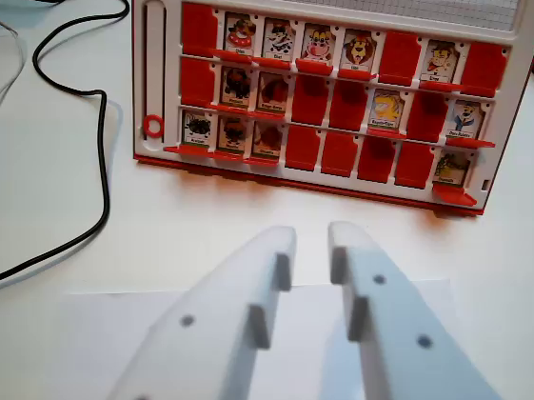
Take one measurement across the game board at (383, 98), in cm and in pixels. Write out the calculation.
True size ≈ 30.5 cm
Edge pixels: (133, 98), (520, 98)
Size in pixels = 520 − 133 = 387 px
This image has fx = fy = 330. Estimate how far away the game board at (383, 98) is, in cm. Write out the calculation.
Distance = focal length × true size ÷ size in pixels = 330 × 30.5 ÷ 387 = 26.0 cm
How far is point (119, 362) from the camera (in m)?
0.220
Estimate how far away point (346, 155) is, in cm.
27.6
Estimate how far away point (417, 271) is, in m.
0.259
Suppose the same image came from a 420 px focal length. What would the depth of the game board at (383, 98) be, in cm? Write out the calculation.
Distance = focal length × true size ÷ size in pixels = 420 × 30.5 ÷ 387 = 33.1 cm
